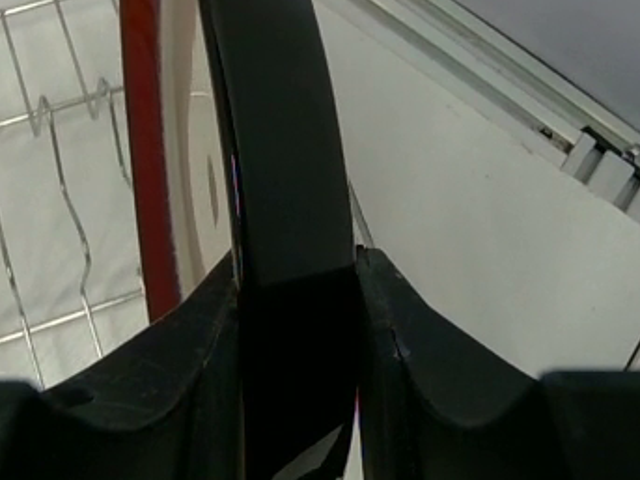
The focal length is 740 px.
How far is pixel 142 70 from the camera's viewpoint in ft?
0.86

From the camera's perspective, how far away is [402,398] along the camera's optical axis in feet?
0.27

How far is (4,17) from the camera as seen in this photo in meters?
0.41

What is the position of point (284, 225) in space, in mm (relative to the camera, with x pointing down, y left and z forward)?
(-3, 6, 115)

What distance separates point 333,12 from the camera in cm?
43.9

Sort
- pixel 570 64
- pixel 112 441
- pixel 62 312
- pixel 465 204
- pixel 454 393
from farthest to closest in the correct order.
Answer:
pixel 570 64
pixel 465 204
pixel 62 312
pixel 454 393
pixel 112 441

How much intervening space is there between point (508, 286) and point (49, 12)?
0.31 m

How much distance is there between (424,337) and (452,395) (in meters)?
0.02

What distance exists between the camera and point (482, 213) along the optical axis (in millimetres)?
428

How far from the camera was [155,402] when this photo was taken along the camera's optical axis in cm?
7.5

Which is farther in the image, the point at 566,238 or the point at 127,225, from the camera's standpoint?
the point at 566,238

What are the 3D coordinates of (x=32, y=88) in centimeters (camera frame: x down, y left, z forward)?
(-8.5, 16.2, 40.3)

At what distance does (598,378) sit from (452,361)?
0.05 meters

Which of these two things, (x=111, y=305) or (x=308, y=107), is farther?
(x=111, y=305)

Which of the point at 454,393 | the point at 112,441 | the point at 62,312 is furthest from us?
the point at 62,312

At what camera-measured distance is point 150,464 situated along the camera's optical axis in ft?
0.19

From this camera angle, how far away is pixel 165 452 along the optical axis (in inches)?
2.51

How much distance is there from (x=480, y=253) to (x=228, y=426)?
33.7cm

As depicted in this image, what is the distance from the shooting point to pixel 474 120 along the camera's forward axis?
1.430 feet

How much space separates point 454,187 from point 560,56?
0.397 feet

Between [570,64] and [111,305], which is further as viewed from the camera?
[570,64]

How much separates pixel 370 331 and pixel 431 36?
385mm

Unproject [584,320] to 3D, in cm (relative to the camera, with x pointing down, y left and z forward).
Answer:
(4.5, -15.1, 42.8)
